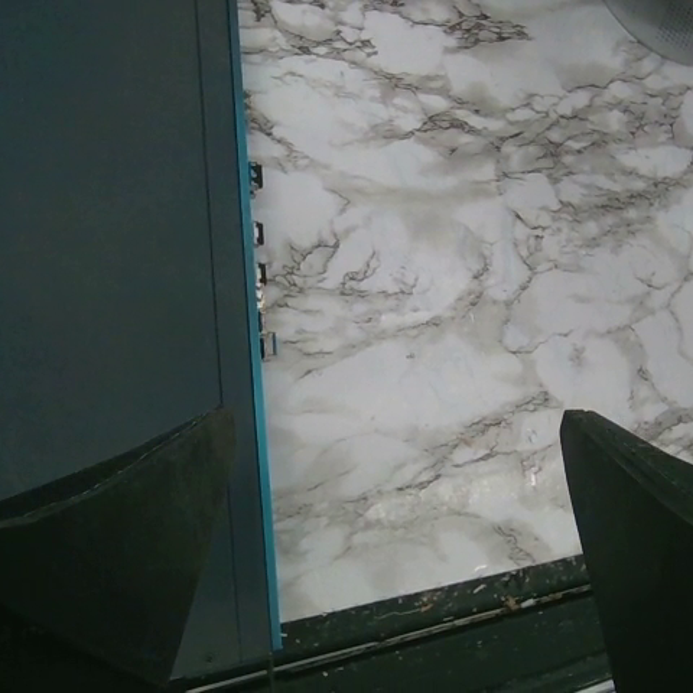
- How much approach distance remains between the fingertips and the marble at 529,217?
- 9.9 inches
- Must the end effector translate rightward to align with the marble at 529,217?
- yes
